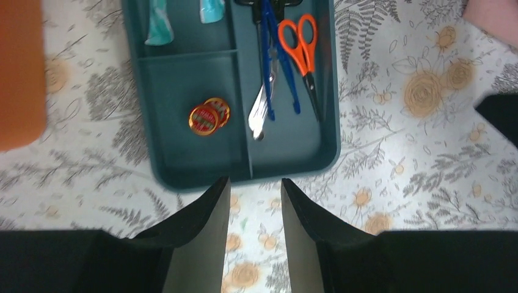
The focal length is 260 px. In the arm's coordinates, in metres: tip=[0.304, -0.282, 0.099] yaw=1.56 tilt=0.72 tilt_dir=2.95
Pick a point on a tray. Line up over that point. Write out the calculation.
Tray: at (195, 69)
Where the gripper would land: (241, 152)
Offset right in the image ≈ -0.039 m
Offset up in the image ≈ 0.073 m
Image right, in the arm's axes = (cos(yaw), sin(yaw)) = (cos(1.56), sin(1.56)) = (0.011, 1.000)
Image up, in the arm's axes = (-sin(yaw), cos(yaw)) = (-1.000, 0.011)
Move = offset right × image right + offset up × image up = -0.039 × (0.011, 1.000) + 0.073 × (-1.000, 0.011) = (-0.073, -0.038) m
Goal = tip + move = (0.304, -0.282) + (-0.073, -0.038) = (0.231, -0.320) m
Length of the move = √((-0.073)² + (-0.038)²) = 0.082 m
Lined up to begin with (within 0.02 m)? 0.082 ≥ 0.02, so no
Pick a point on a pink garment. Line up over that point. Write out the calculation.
Pink garment: at (492, 14)
Where the gripper would land: (241, 152)
Offset right in the image ≈ 0.235 m
Offset up in the image ≈ 0.128 m
Image right, in the arm's axes = (cos(yaw), sin(yaw)) = (cos(1.56), sin(1.56)) = (0.011, 1.000)
Image up, in the arm's axes = (-sin(yaw), cos(yaw)) = (-1.000, 0.011)
Move = offset right × image right + offset up × image up = 0.235 × (0.011, 1.000) + 0.128 × (-1.000, 0.011) = (-0.125, 0.236) m
Goal = tip + move = (0.304, -0.282) + (-0.125, 0.236) = (0.179, -0.046) m
Length of the move = √((-0.125)² + 0.236²) = 0.267 m
Lined up to begin with (within 0.02 m)? 0.267 ≥ 0.02, so no
